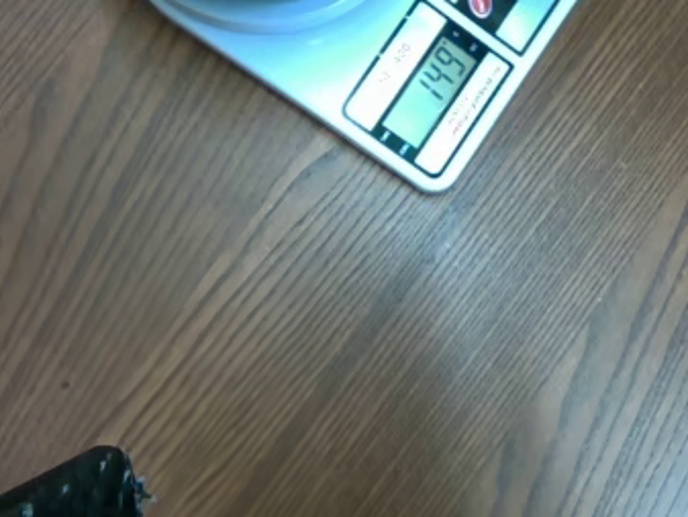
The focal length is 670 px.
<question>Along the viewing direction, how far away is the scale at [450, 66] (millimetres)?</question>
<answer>310 mm</answer>
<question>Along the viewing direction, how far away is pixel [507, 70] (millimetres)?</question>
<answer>310 mm</answer>
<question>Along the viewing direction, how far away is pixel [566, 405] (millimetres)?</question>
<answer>315 mm</answer>
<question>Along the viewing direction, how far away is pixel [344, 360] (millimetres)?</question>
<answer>325 mm</answer>
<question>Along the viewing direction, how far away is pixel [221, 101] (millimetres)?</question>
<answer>337 mm</answer>
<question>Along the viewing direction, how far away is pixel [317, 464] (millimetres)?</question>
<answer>324 mm</answer>
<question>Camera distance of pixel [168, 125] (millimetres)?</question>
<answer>339 mm</answer>
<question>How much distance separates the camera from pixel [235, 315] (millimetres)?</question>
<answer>331 mm</answer>
